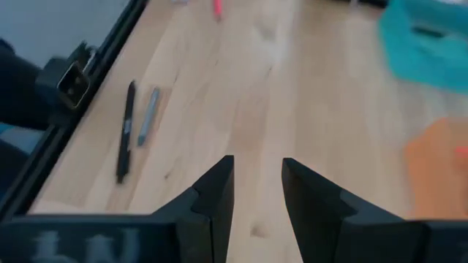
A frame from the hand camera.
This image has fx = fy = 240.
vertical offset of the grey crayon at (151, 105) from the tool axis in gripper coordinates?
down 2.6 centimetres
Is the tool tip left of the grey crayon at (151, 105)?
no
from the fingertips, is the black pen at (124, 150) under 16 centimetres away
no
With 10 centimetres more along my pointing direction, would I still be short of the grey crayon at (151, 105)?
yes
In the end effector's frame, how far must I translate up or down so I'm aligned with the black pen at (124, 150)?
down 6.8 centimetres
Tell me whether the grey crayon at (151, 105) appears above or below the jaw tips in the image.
above
